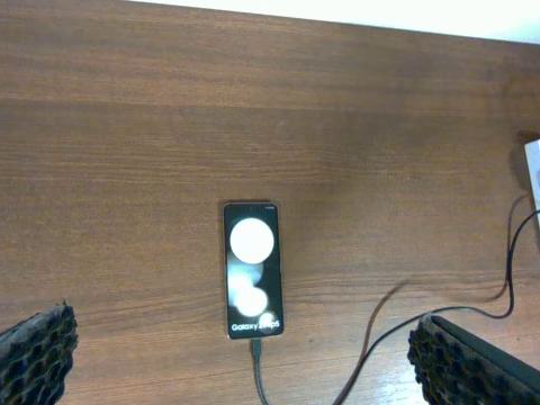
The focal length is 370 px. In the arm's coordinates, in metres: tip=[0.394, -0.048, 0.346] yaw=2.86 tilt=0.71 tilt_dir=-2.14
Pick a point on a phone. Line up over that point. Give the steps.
Phone: at (254, 297)
Spot straight below the gripper: (179, 294)
Offset right in the picture ≈ 0.090 m
Offset up in the picture ≈ -0.003 m
Picture right, in the arm's axes = (cos(yaw), sin(yaw)) = (cos(2.86), sin(2.86)) = (-0.961, 0.278)
Picture up, in the arm's axes = (-sin(yaw), cos(yaw)) = (-0.278, -0.961)
Move = offset right × picture right + offset up × picture up = 0.090 × (-0.961, 0.278) + (-0.003) × (-0.278, -0.961) = (-0.086, 0.028) m
New position = tip + move = (0.394, -0.048) + (-0.086, 0.028) = (0.308, -0.020) m
Length of the move = √((-0.086)² + 0.028²) = 0.090 m
Lined up to begin with (within 0.02 m)? 0.090 ≥ 0.02, so no
